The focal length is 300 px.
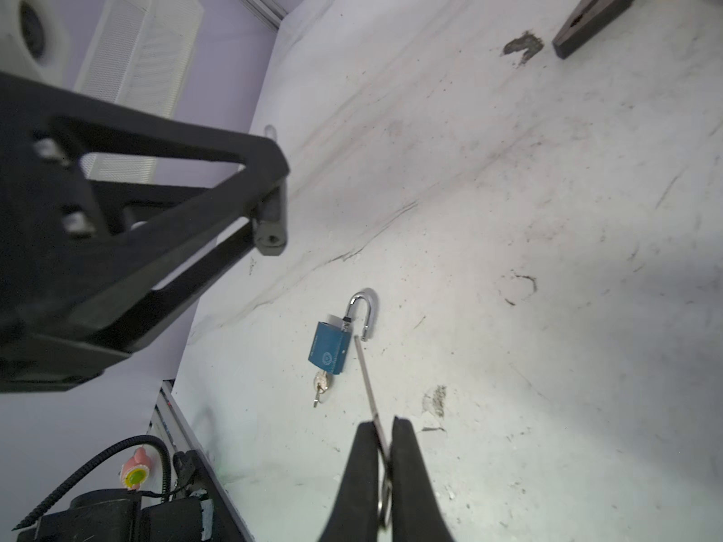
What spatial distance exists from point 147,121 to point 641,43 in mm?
246

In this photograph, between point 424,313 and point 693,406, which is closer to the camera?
point 693,406

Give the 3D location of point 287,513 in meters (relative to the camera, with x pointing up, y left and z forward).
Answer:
(-0.202, 0.065, 0.282)

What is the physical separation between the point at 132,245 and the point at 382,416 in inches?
7.79

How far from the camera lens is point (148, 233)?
88 millimetres

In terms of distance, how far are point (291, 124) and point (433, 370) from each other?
1.347 feet

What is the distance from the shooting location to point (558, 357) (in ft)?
0.516

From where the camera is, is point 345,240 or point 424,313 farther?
point 345,240

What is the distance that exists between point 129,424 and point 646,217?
2.524 feet

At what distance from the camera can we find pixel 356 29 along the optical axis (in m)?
0.393

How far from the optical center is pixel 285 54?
55.7cm

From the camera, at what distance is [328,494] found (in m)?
0.252

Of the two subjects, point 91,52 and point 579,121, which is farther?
point 91,52

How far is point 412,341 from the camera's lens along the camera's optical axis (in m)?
0.226

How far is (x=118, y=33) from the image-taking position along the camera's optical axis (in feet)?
1.552

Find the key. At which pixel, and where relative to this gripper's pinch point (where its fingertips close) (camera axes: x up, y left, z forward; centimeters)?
(321,383), offset (-4.8, 4.1, 18.9)

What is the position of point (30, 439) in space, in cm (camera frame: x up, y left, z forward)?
(-24.0, 50.0, 50.7)

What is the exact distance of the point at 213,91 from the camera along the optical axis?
0.593m
